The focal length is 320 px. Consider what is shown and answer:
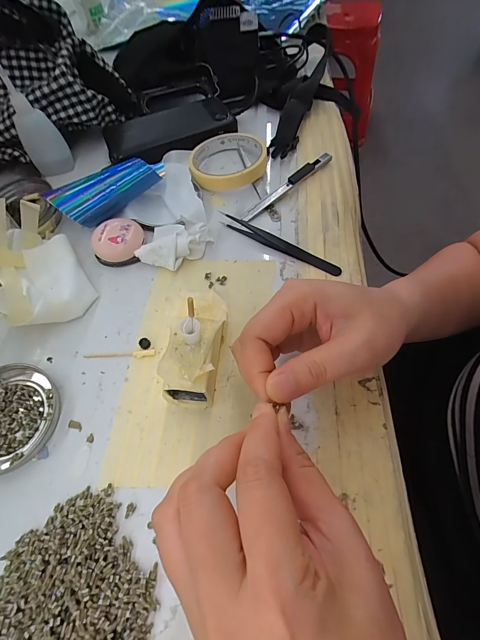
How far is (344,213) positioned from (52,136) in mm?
340

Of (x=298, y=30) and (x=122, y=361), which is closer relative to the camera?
(x=122, y=361)

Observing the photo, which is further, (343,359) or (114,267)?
(114,267)

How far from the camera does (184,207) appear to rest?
338 millimetres

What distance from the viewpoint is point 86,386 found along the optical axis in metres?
0.252

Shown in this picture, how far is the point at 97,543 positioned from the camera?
193 mm

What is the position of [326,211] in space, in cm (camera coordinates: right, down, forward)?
(8.8, -11.0, 32.7)

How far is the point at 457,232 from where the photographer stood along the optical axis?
1616 millimetres

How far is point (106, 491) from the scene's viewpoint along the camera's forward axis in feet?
0.695

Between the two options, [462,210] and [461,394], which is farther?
[462,210]

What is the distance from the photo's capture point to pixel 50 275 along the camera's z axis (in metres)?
0.279

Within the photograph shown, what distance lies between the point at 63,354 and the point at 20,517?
115 mm

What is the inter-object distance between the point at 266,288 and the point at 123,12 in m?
0.697

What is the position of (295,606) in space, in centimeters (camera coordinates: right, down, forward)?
(1.7, 8.6, 9.7)

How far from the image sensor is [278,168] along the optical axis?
1.242ft

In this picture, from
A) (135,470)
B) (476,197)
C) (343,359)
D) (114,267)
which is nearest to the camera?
(343,359)

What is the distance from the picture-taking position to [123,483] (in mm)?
215

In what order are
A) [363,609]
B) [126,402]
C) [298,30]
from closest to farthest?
[363,609] < [126,402] < [298,30]

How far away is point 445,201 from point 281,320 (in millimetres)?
1865

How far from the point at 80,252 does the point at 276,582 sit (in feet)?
1.040

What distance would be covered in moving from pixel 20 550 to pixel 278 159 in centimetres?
41.7

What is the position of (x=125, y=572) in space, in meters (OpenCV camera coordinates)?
(-0.067, 0.148, 0.188)

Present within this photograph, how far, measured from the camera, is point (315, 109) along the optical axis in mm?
408
